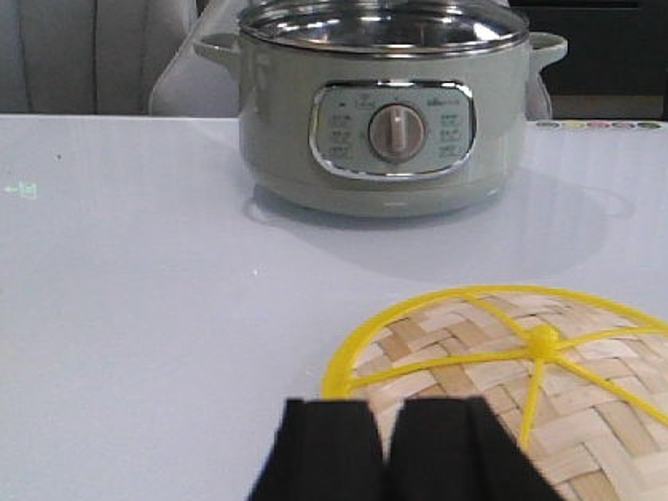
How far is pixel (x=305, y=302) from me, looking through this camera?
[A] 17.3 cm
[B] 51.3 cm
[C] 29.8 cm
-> B
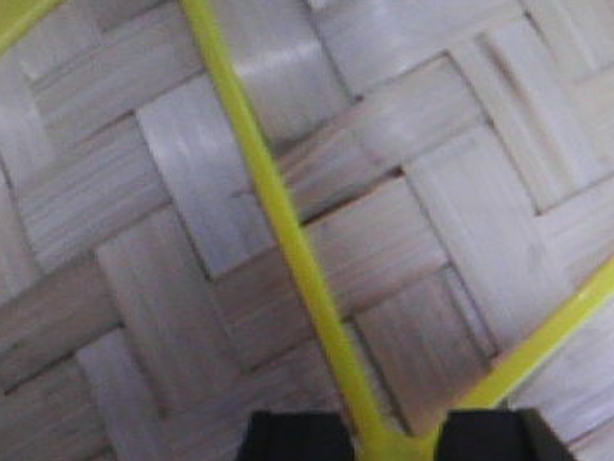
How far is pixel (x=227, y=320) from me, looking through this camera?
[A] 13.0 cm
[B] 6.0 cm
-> A
